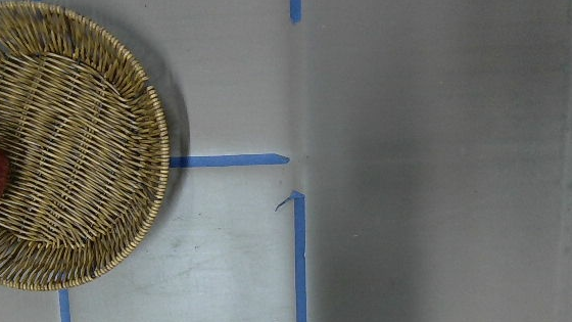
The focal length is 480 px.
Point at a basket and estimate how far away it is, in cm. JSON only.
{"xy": [33, 74], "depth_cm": 43.0}
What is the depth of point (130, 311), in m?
0.466
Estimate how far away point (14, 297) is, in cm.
47.1
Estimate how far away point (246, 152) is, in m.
0.436
